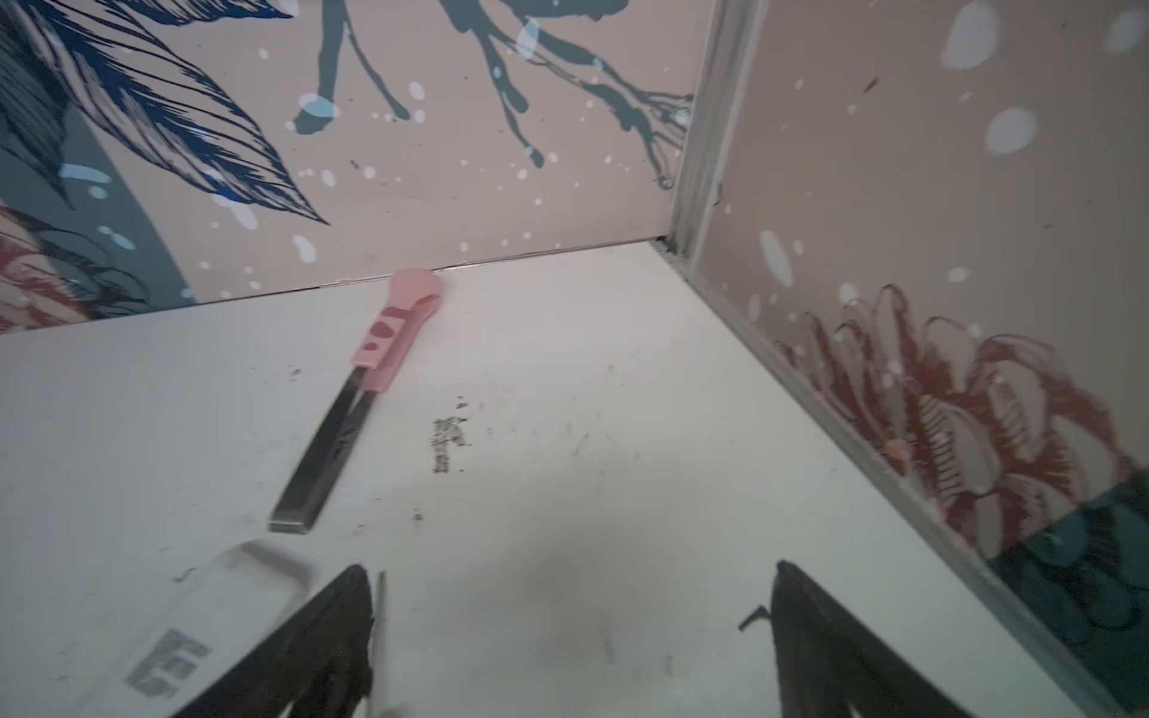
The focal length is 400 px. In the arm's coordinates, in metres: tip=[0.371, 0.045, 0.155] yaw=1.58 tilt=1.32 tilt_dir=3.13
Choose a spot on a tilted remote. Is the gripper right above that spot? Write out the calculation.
Tilted remote: pixel (205, 621)
Going straight down, the gripper lands at: (547, 717)
Offset right in the picture ≈ -0.169 m
Offset up in the picture ≈ 0.033 m
Picture right, in the arm's axes = (cos(yaw), sin(yaw)) = (cos(1.58), sin(1.58)) = (-0.009, 1.000)
Picture up, in the arm's axes = (-sin(yaw), cos(yaw)) = (-1.000, -0.009)
Move = offset right × picture right + offset up × picture up = -0.169 × (-0.009, 1.000) + 0.033 × (-1.000, -0.009) = (-0.031, -0.169) m
Goal = tip + move = (0.371, 0.045) + (-0.031, -0.169) = (0.340, -0.124) m
Length of the move = √((-0.031)² + (-0.169)²) = 0.172 m
Lined up (within 0.02 m)? 0.172 ≥ 0.02, so no
